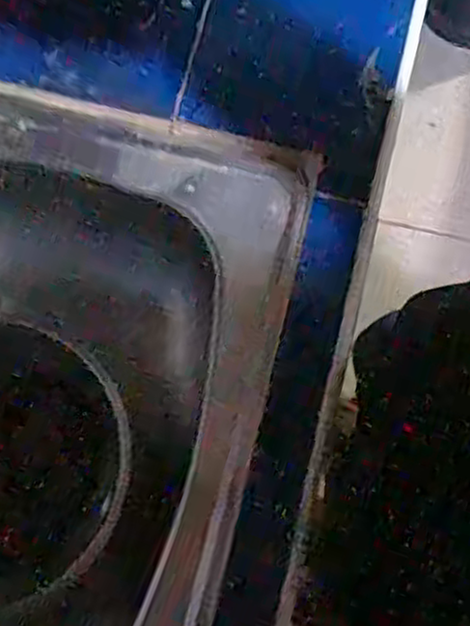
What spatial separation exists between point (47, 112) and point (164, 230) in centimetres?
15.6

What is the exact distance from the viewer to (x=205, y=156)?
27.52 inches

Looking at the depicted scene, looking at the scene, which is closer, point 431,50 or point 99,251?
point 99,251

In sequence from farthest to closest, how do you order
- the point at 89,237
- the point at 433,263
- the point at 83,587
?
the point at 433,263 → the point at 89,237 → the point at 83,587

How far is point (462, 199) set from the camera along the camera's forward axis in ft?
4.703

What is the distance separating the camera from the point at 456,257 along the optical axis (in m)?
1.365

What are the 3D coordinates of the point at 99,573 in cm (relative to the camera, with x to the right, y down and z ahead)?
(-12.2, 23.5, 67.1)

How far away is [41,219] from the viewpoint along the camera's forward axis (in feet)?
2.435

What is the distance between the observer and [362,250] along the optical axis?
0.713 m

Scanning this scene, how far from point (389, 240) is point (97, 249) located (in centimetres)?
74.4

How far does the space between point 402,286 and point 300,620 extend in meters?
0.946

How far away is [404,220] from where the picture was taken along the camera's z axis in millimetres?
1362

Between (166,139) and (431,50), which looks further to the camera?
(431,50)

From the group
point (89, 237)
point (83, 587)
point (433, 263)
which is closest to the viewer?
point (83, 587)

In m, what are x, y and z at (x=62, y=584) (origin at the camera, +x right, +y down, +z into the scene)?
(-0.152, 0.239, 0.656)

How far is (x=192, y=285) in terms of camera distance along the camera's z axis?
28.75 inches

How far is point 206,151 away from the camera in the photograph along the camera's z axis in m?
0.698

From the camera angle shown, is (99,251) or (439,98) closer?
(99,251)

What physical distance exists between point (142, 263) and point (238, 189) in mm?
123

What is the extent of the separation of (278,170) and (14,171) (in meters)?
0.254

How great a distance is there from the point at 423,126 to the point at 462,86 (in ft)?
0.345

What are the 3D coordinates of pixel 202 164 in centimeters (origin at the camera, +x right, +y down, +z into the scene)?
(-3.1, -14.0, 70.0)

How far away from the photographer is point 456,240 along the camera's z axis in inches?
53.79
